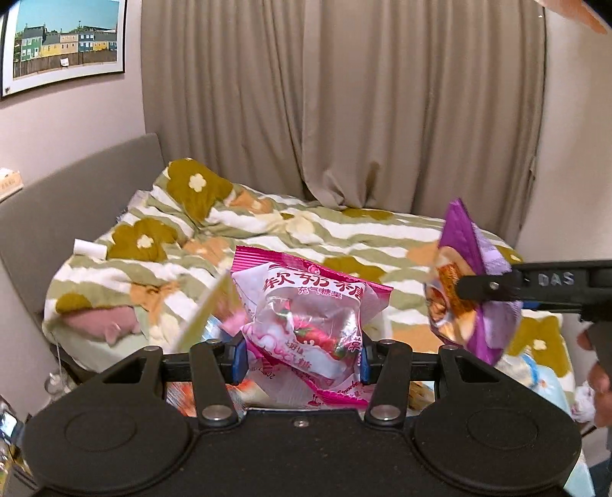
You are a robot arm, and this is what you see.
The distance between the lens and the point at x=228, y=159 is 57.1 in.
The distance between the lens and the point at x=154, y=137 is 52.7 in.
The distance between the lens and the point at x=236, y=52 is 43.1 in.
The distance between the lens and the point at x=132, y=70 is 42.4 in.
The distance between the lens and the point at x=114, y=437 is 1.7 in.
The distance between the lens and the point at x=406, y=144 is 47.6 in.
